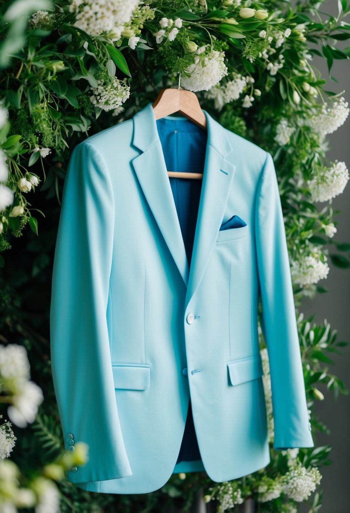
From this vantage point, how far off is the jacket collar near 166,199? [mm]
approx. 1343 millimeters
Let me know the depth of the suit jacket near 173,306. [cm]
approx. 135.7 centimeters
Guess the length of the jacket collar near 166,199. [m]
approx. 0.391 meters
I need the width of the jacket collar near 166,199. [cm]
approx. 16.0 centimeters
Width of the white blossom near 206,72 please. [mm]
approx. 96 millimeters
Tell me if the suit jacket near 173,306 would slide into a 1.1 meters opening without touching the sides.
yes
